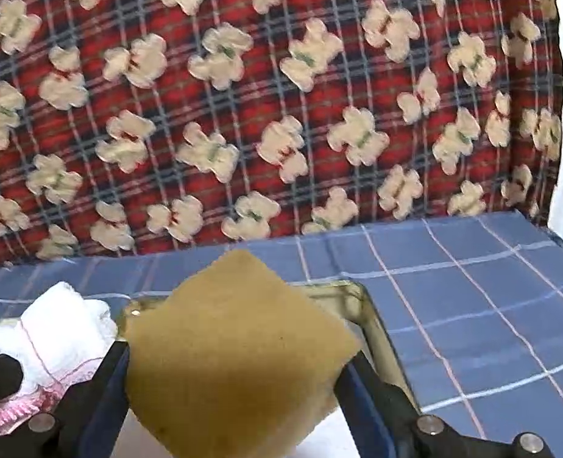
How far back is the surface at column 79, row 186 relative to the surface at column 65, row 30, as seen by the camera in millimeters? Answer in a sentence.
Seen from the camera, the surface at column 79, row 186 lies further off than the surface at column 65, row 30 by about 92 millimetres.
Say which is nearer to the lens: the surface at column 157, row 93 or the surface at column 146, row 232. Answer in a sentence.
Of the surface at column 146, row 232 and the surface at column 157, row 93, the one nearer the lens is the surface at column 157, row 93.
From where this photo was taken, how far away is the surface at column 469, row 232 in millimeters? Answer in a sentence.
Seen from the camera, the surface at column 469, row 232 lies at a depth of 465 millimetres.
Estimate the distance from the camera to the surface at column 367, row 283. [millimeters] Answer in a sentence.
The distance from the camera to the surface at column 367, row 283 is 387 millimetres.
Distance, the surface at column 157, row 93 to the surface at column 79, row 186 in millimeters? Answer in a sentence.
The surface at column 157, row 93 and the surface at column 79, row 186 are 155 millimetres apart.
